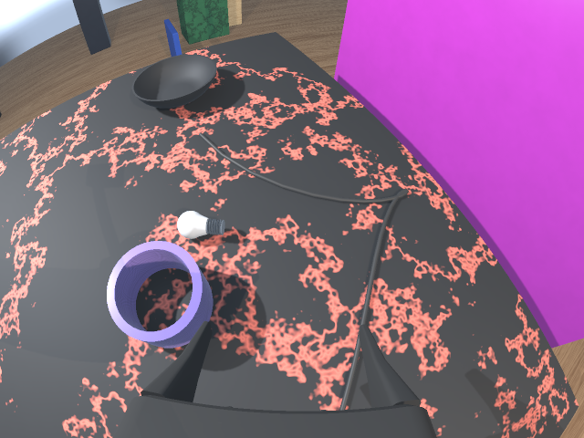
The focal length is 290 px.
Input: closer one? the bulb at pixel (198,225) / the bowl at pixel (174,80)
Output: The bulb
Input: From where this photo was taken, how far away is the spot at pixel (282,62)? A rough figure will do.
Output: 50cm
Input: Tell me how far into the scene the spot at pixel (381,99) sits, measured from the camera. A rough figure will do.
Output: 67cm
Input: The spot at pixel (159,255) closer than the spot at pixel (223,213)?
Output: Yep
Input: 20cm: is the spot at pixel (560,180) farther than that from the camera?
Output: Yep
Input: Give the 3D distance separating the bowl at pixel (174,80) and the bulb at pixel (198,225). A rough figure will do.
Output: 32cm
